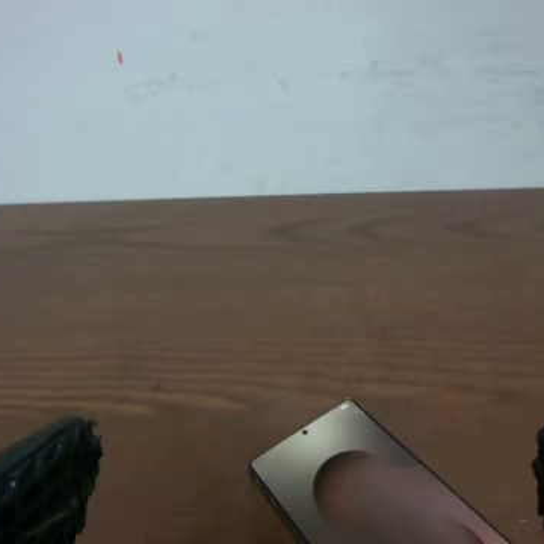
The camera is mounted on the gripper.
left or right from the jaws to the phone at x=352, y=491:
Right.
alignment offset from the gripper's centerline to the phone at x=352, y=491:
Right: 0.7 inches / down: 5.7 inches.
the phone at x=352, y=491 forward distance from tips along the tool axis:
4.3 inches.
